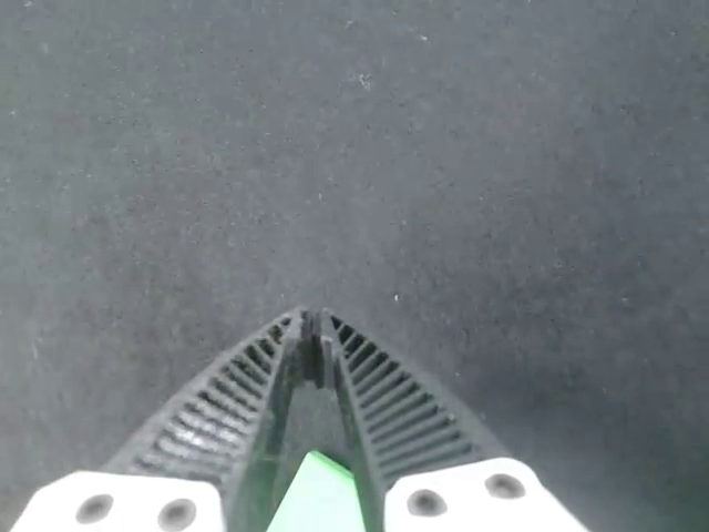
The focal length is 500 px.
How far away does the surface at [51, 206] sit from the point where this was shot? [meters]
0.215m or so.

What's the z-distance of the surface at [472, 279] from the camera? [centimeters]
Close to 16.5cm.

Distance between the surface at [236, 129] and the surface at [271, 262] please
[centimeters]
Estimated: 5.8cm.

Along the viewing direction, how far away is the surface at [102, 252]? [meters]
About 0.203m from the camera.

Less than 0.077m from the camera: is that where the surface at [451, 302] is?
Nope

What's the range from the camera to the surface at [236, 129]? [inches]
Around 7.9in.

